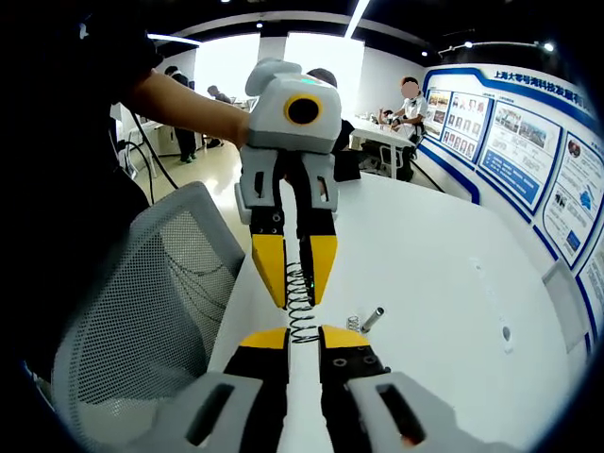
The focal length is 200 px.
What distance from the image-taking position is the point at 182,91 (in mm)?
199

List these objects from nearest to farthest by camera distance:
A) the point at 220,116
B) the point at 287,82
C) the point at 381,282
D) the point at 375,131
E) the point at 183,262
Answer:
1. the point at 287,82
2. the point at 220,116
3. the point at 183,262
4. the point at 381,282
5. the point at 375,131

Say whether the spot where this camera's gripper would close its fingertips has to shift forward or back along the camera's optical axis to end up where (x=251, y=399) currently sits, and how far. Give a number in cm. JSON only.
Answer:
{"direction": "back", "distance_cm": 8.2}

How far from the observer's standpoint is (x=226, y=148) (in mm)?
3248

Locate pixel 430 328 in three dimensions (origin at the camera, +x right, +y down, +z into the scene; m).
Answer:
(0.217, 0.165, 0.267)

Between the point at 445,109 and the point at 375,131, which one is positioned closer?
the point at 375,131

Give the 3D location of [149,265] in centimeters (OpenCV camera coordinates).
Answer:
(-20.8, 4.3, 20.4)

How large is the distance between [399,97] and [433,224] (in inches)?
175.06

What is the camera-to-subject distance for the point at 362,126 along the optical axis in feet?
6.70

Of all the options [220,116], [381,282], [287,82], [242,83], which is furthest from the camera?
[242,83]

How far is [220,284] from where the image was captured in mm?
316

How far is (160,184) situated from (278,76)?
2.80 meters

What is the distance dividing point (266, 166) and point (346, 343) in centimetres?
13.6

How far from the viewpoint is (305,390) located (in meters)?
0.19

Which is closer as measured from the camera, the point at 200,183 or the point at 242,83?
the point at 200,183

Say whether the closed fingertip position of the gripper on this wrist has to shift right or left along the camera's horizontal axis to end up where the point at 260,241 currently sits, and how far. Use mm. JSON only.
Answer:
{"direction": "left", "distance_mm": 33}

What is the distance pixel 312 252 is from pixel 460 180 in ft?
10.77

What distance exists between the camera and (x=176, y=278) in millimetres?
243

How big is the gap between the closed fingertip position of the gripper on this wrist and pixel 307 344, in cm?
14.9

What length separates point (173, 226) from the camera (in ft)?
0.79

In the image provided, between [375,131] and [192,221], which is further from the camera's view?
[375,131]

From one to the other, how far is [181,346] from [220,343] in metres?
0.07

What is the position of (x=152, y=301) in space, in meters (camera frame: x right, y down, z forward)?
(-0.206, 0.091, 0.198)

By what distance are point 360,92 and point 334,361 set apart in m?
4.72

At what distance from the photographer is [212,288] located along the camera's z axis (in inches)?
11.81

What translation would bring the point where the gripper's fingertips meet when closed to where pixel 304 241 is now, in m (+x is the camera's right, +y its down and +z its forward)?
(-0.005, -0.056, 0.019)

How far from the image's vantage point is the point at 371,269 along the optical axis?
1.201ft
